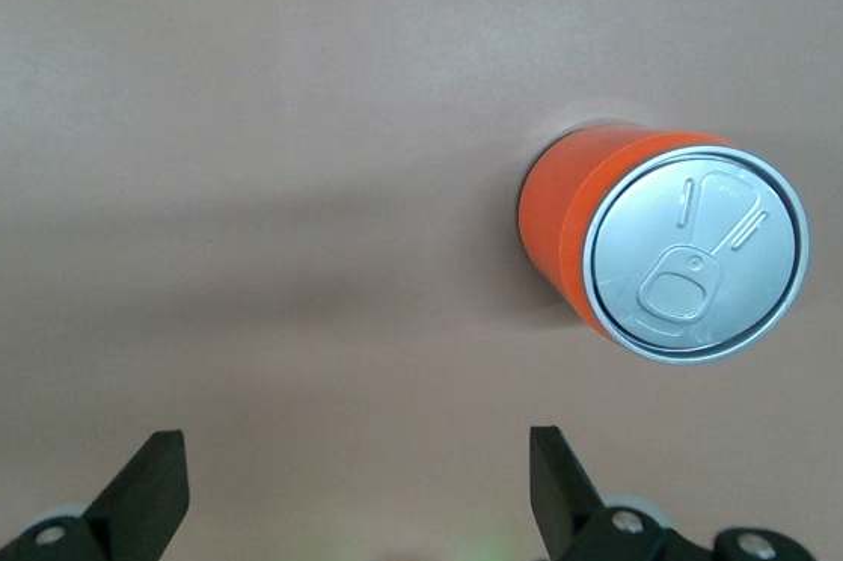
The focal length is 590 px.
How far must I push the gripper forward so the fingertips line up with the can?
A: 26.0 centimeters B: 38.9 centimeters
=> A: 26.0 centimeters
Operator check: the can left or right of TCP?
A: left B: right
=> B: right
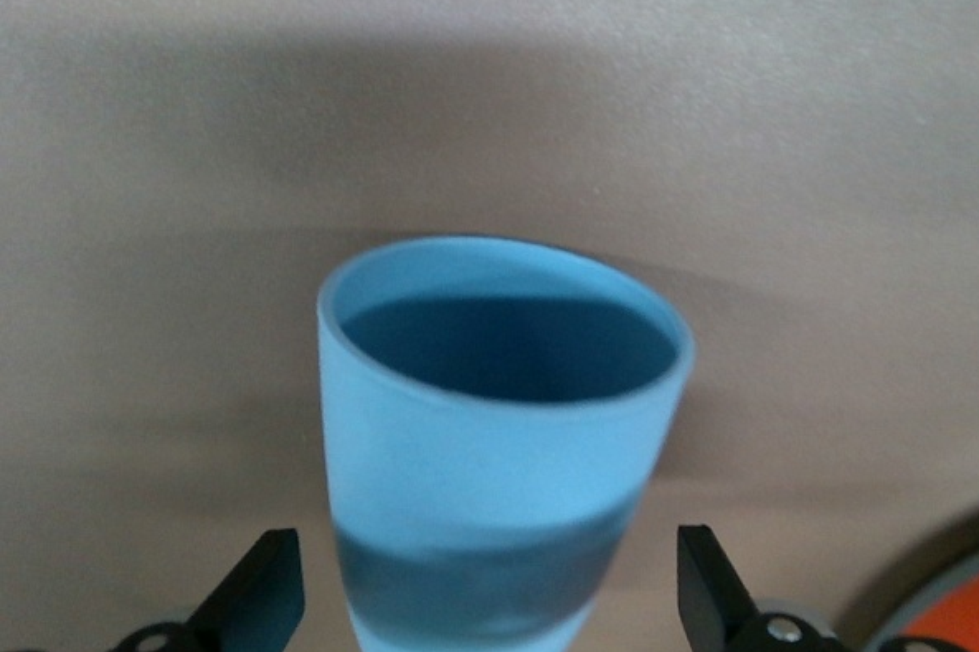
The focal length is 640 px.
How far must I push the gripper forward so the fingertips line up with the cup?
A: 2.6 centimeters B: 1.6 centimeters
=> B: 1.6 centimeters
